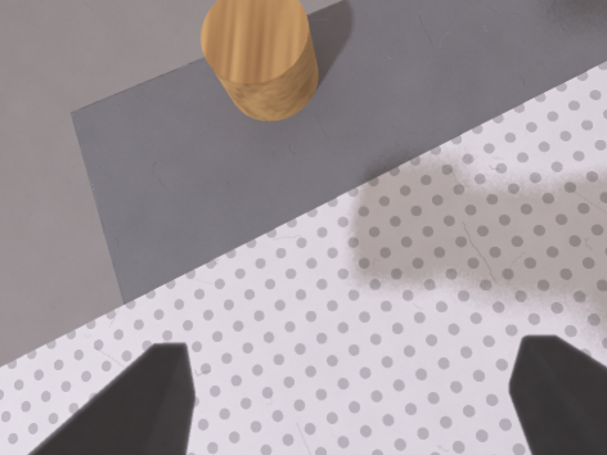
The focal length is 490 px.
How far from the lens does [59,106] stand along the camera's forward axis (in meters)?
1.183

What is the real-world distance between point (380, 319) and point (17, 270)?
117.2 cm

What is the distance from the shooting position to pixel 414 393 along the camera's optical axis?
16.4cm

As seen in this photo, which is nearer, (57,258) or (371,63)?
(371,63)

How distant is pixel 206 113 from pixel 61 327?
3.466 ft

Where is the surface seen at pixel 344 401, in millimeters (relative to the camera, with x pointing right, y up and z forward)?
(14, -59, 167)

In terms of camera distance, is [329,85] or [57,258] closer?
[329,85]

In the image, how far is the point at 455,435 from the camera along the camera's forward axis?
0.526ft

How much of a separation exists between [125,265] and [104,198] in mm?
28

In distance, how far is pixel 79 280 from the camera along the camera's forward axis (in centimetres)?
110.0

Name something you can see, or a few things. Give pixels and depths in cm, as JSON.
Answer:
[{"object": "cylinder", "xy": [261, 50], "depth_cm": 15.9}]

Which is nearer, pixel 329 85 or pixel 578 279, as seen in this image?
pixel 578 279

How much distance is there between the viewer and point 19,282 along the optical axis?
44.01 inches

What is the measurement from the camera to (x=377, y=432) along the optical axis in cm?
16.4

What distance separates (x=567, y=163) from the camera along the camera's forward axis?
0.170 meters

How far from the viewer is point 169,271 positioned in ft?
0.600

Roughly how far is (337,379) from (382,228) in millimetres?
55

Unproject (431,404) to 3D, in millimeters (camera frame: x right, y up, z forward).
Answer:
(42, -59, 163)
